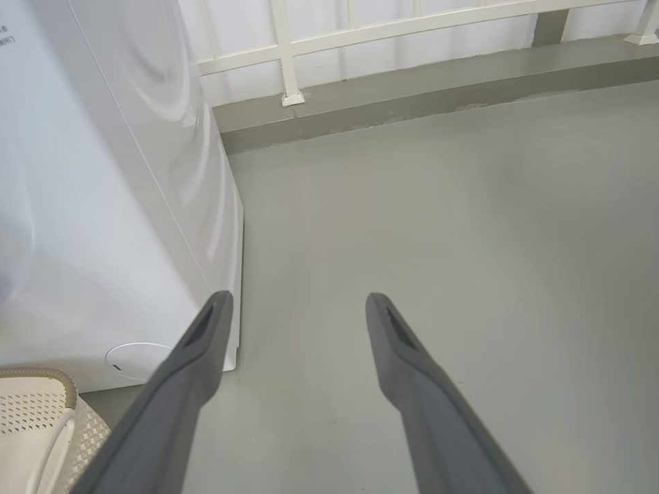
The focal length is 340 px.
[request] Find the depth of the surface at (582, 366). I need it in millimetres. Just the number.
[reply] 414
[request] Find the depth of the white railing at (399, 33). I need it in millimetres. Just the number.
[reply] 888
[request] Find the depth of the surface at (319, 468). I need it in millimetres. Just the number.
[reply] 360
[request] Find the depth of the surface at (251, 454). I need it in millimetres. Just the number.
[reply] 376
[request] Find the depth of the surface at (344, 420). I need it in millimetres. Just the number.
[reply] 394
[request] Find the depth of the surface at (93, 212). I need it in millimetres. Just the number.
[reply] 246
